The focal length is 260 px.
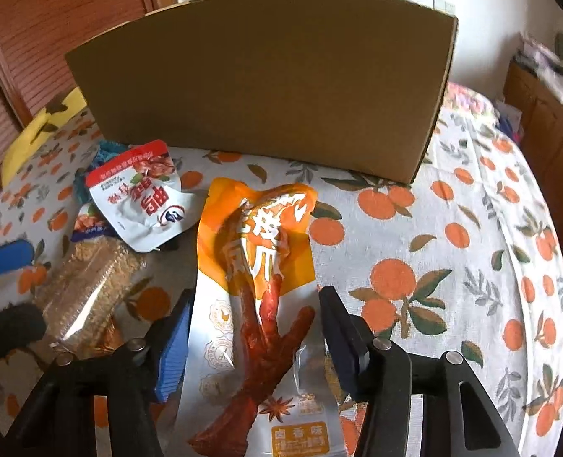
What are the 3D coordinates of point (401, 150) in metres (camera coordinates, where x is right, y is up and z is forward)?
(0.078, 0.049, 0.148)

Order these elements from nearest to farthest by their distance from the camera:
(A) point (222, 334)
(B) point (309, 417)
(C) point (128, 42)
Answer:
(B) point (309, 417)
(A) point (222, 334)
(C) point (128, 42)

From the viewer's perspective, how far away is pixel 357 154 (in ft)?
0.536

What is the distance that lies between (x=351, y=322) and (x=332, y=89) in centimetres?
12.0

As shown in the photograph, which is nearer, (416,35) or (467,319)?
(416,35)

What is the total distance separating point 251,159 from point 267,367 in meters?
0.147

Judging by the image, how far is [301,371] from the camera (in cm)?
9.2

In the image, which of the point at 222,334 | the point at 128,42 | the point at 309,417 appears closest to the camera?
the point at 309,417

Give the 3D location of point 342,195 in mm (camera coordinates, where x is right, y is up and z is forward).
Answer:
(40, 21, 166)

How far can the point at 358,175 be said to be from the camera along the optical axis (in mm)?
176

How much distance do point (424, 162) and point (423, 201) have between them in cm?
4.7

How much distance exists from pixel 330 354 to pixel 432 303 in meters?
0.066

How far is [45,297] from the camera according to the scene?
91 millimetres

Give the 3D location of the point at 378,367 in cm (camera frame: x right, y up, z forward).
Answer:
(3.1, -4.3, 6.8)

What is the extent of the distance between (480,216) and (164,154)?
24.1 cm

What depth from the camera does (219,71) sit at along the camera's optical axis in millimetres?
135

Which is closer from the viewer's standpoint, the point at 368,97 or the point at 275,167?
the point at 368,97

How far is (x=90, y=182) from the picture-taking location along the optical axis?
0.465 ft

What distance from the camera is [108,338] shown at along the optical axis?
0.106 meters

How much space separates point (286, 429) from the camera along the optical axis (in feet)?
0.250

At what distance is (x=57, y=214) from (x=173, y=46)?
179 millimetres

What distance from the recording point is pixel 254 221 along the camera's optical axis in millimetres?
130

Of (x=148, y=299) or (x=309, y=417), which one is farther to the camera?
(x=148, y=299)
